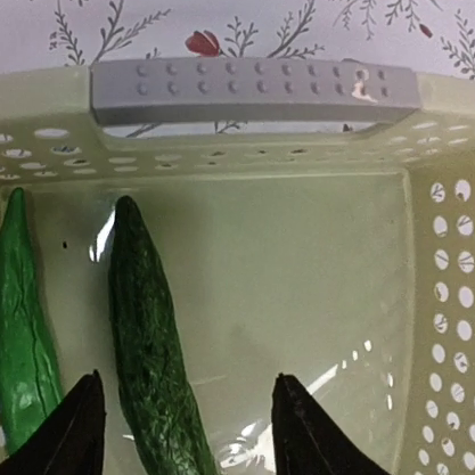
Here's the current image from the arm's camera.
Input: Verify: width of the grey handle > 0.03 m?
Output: Nope
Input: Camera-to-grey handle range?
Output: The distance from the camera to the grey handle comes out to 0.078 m.
